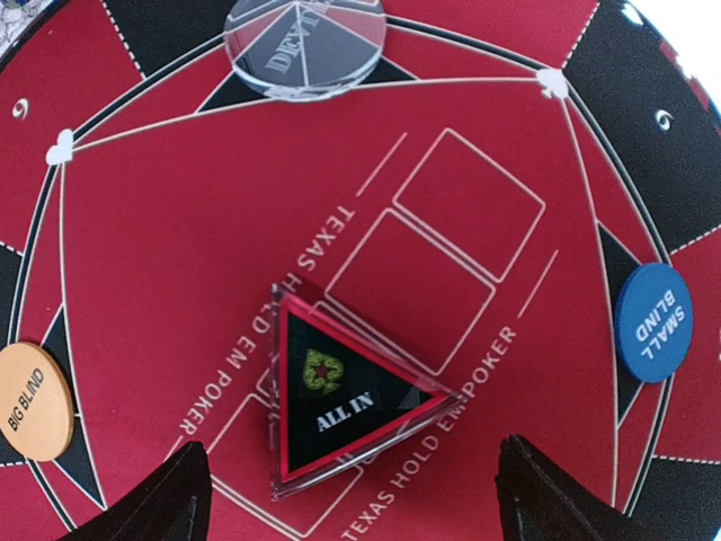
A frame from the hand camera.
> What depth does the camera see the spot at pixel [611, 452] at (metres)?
0.12 m
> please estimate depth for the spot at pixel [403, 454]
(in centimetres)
12 cm
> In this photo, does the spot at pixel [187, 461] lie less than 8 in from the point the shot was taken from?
yes
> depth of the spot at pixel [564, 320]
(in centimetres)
12 cm
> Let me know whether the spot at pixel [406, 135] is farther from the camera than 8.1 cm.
yes
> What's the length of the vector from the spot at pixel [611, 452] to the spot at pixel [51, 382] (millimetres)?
219 mm
